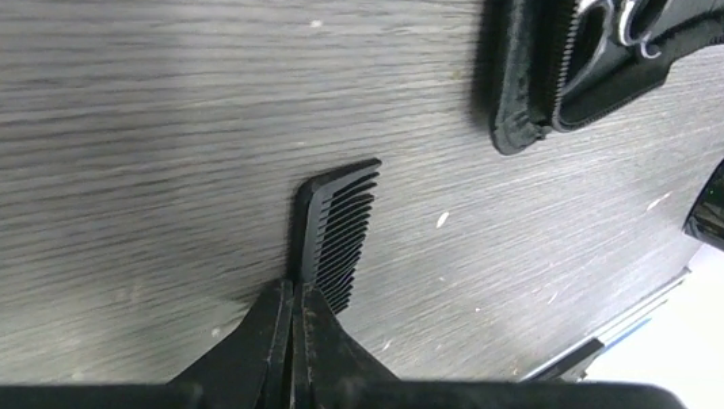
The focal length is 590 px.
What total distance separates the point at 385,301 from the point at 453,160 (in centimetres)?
5.6

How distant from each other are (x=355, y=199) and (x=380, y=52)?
0.037 m

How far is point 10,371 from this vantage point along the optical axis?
0.338 feet

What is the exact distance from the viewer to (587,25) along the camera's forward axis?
0.497 feet

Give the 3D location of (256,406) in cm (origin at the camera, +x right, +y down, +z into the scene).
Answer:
(-1.3, 2.5, 6.9)

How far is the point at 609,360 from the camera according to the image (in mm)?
690

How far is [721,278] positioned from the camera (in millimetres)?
665

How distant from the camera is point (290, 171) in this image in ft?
0.406

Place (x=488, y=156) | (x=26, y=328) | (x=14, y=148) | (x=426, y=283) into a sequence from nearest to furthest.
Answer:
(x=14, y=148), (x=26, y=328), (x=488, y=156), (x=426, y=283)

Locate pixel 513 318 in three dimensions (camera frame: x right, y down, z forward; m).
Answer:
(0.079, 0.061, 0.320)

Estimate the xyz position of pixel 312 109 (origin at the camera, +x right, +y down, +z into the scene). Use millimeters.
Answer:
(-10, -19, 117)

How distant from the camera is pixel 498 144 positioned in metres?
0.158

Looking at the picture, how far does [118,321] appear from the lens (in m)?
0.115

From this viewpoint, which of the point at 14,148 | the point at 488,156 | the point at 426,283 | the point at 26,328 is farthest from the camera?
the point at 426,283

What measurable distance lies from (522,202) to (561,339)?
25.8 cm

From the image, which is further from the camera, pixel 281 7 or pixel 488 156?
pixel 488 156

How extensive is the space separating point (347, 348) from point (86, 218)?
0.049 m

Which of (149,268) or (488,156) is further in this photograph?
(488,156)

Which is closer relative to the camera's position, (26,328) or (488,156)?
(26,328)

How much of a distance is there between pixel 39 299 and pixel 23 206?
21mm

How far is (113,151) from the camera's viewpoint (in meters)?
0.091

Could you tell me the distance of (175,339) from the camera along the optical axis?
13.1cm

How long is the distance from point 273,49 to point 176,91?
1.9 centimetres
